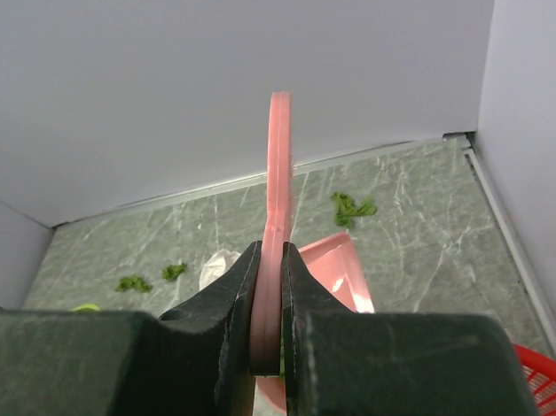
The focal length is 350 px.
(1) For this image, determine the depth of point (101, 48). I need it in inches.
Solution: 23.5 in.
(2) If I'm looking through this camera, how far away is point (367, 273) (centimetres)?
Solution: 63.0 cm.
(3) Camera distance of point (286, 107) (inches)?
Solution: 6.6 in.
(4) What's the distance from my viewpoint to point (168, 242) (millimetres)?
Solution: 848 mm.
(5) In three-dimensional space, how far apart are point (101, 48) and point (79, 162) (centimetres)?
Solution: 33.7 cm.
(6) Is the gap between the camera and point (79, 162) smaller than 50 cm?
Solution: No.
